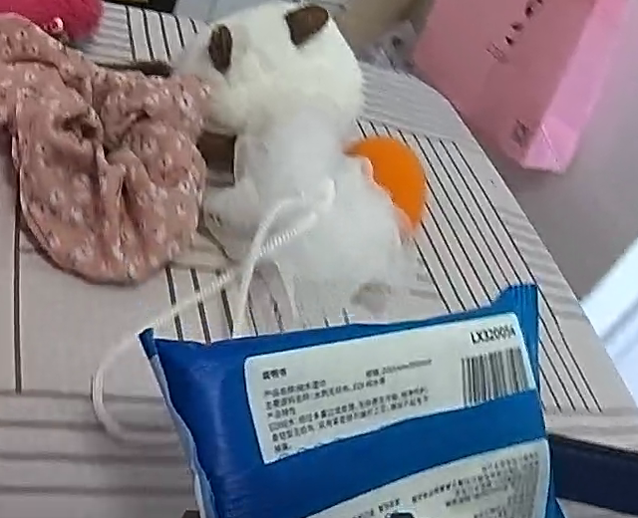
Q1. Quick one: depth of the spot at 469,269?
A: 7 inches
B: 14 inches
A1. B

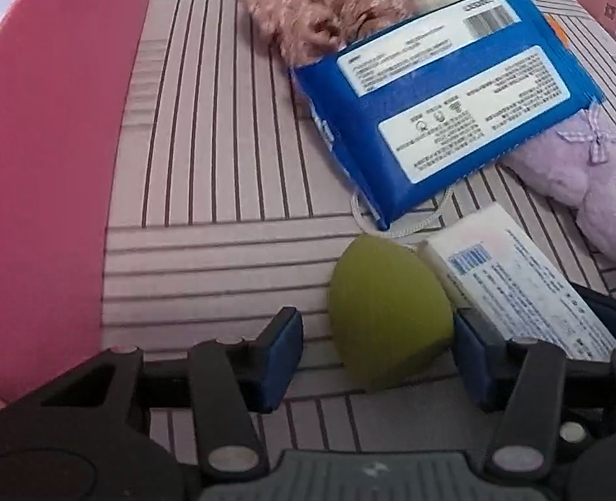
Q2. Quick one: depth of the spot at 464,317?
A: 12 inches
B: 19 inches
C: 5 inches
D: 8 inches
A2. C

